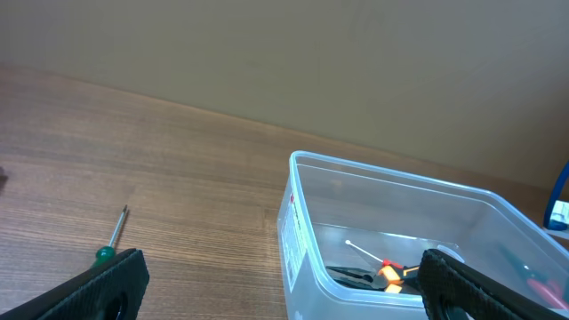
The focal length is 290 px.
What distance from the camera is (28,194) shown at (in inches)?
11.49

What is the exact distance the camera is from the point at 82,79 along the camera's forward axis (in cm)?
53.7

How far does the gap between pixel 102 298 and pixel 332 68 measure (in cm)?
56.7

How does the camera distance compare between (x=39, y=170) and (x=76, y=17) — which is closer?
(x=39, y=170)

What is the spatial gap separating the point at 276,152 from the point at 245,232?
215 mm

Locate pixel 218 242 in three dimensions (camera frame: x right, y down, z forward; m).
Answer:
(-0.073, 0.088, 0.313)

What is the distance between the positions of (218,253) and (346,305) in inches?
6.03

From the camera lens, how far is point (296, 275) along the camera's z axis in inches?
9.93

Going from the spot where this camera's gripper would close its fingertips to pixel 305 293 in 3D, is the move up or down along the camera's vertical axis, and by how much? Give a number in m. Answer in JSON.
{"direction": "down", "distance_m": 0.071}

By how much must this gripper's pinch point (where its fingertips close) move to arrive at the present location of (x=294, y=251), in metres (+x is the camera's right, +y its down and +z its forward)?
(0.009, 0.048, 0.166)

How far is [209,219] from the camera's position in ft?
1.11

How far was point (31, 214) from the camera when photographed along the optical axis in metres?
0.27

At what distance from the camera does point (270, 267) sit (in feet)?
1.00

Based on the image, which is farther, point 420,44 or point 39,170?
point 420,44

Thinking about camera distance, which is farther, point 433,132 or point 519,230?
point 433,132

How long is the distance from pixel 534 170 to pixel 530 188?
5.2 cm

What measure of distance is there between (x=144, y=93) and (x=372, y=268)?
1.675 feet

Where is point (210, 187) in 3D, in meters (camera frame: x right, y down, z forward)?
(-0.101, 0.035, 0.387)

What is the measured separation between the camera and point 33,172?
31.7cm

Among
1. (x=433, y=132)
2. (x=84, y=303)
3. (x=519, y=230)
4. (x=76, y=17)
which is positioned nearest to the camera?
(x=84, y=303)

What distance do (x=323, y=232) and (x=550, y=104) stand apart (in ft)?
2.25

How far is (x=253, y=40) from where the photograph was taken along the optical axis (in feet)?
1.75

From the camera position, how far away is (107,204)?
31.1cm

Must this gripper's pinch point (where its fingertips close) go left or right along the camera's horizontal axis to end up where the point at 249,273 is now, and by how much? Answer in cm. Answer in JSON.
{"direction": "left", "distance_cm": 3.5}

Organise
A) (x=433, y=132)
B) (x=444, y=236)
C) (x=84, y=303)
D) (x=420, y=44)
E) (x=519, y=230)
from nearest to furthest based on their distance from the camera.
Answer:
(x=84, y=303)
(x=519, y=230)
(x=444, y=236)
(x=420, y=44)
(x=433, y=132)

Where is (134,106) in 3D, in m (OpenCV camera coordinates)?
(-0.270, -0.098, 0.514)

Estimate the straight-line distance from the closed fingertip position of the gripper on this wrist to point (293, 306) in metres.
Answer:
0.19
